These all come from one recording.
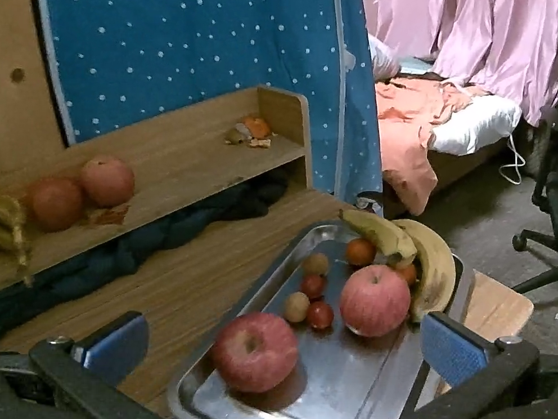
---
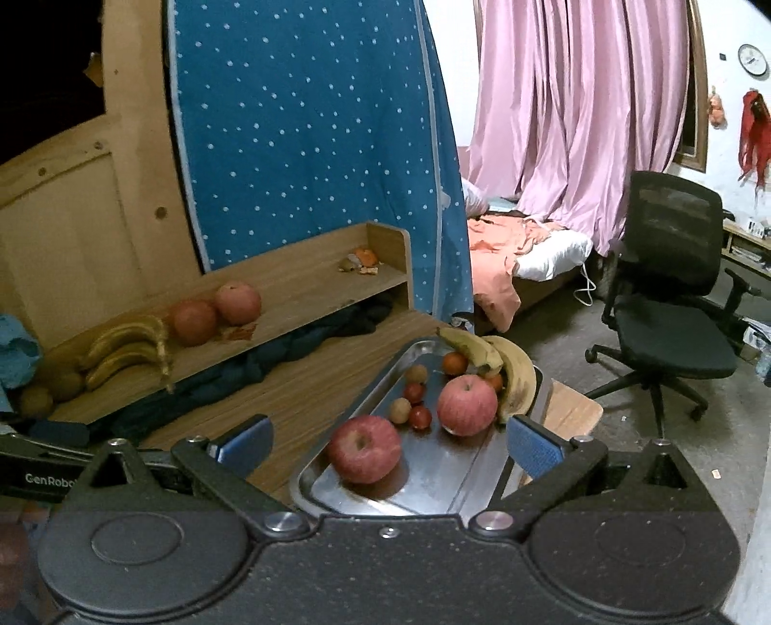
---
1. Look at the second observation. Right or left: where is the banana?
right
